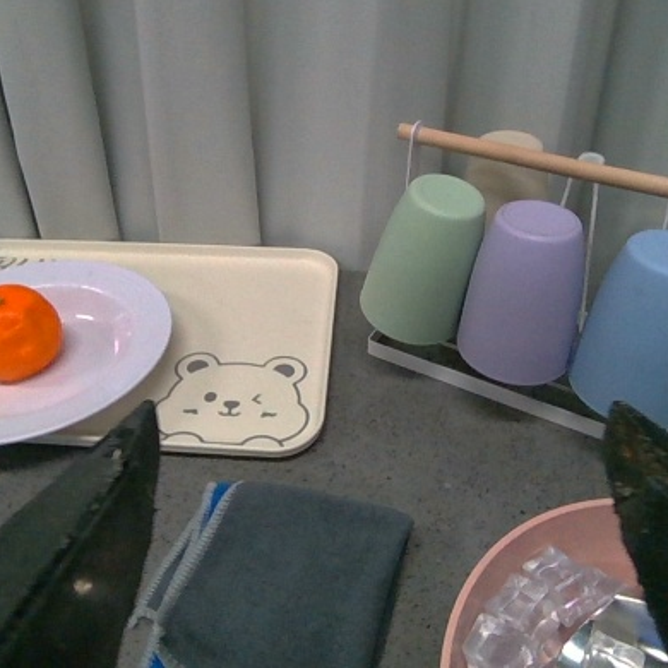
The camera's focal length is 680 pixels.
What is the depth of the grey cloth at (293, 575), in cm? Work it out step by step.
True span ≈ 13.4 cm
Endpoints: (158, 575), (396, 575)
Apparent span = 396 - 158 = 238 px
Depth = focal length * true span / apparent span = 680 * 13.4 / 238 = 38.3 cm
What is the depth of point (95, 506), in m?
0.076
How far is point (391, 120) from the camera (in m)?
0.601
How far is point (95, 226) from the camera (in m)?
0.702
